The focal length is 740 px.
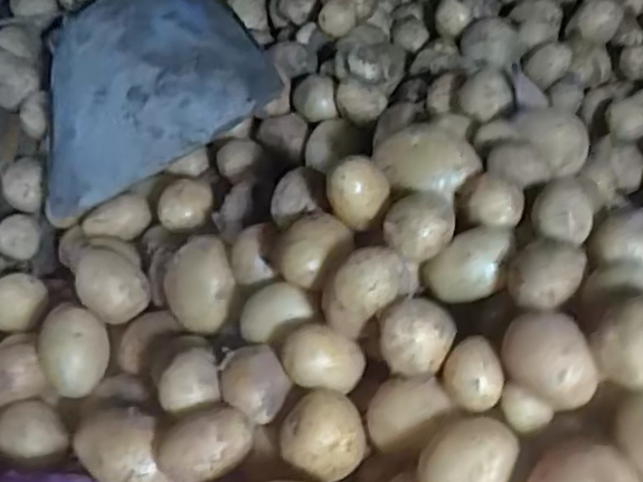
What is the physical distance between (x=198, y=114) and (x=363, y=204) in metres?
0.20

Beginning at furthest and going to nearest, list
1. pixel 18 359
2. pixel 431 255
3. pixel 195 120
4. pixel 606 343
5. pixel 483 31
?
1. pixel 483 31
2. pixel 195 120
3. pixel 18 359
4. pixel 431 255
5. pixel 606 343

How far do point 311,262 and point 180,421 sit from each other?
4.17 inches

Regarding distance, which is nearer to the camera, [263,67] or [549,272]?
[549,272]

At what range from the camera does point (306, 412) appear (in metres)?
0.37

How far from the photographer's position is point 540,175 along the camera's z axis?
412 millimetres

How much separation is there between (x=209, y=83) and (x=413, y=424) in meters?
0.31

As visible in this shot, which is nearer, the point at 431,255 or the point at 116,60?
the point at 431,255

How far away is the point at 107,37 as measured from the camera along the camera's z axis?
1.991ft

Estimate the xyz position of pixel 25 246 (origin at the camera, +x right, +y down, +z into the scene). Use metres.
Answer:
(-0.227, 0.005, 0.594)

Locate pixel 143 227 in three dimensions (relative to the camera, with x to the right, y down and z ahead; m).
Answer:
(-0.129, -0.010, 0.556)

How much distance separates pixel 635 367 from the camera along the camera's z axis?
0.30m

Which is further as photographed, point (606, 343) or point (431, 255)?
point (431, 255)

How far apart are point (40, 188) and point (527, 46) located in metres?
0.43

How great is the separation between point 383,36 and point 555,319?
0.41m

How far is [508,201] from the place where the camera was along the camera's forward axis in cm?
39.7

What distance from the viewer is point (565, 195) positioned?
1.284ft

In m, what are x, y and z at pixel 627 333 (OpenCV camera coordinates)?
(0.128, 0.039, 0.300)

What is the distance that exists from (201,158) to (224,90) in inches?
2.32

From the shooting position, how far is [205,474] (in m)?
0.37

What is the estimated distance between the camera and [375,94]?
0.53 meters

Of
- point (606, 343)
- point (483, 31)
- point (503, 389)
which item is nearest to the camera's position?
point (606, 343)

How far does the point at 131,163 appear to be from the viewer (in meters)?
0.54
